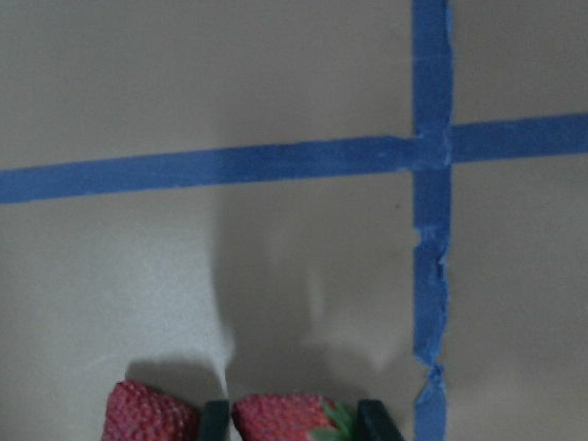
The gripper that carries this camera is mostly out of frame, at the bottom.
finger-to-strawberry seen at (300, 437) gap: 3.4 centimetres
